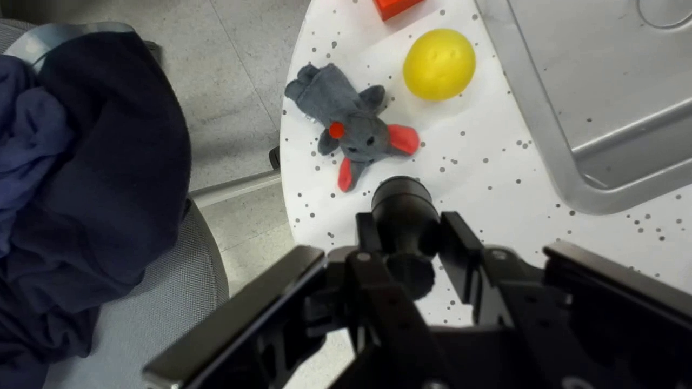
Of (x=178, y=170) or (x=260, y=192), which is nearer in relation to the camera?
(x=178, y=170)

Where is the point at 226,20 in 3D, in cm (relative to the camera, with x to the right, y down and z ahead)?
(-23.8, -35.2, 79.8)

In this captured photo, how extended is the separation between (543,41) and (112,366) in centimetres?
52.3

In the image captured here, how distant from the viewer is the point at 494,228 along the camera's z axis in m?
0.243

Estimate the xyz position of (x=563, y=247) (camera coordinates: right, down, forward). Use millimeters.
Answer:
(70, 17, 128)

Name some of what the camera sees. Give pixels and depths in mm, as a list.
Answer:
- counter (498, 195): 239 mm
- blk bottle (402, 205): 172 mm
- gray plush (351, 116): 202 mm
- sink (526, 80): 221 mm

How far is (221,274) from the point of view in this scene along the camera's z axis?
0.447 metres

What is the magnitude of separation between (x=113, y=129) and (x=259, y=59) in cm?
53.1

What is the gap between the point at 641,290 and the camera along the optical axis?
0.329 ft

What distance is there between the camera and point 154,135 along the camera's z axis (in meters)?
0.338

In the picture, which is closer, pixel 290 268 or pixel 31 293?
pixel 290 268

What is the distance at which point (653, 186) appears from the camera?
0.730ft

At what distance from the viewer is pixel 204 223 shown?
439mm

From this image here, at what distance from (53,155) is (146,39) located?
62.2 centimetres

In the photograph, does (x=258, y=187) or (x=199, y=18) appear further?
(x=199, y=18)

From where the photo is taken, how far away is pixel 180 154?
0.359 meters

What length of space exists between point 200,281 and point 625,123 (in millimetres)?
406

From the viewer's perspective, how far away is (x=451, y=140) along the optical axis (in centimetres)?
23.6
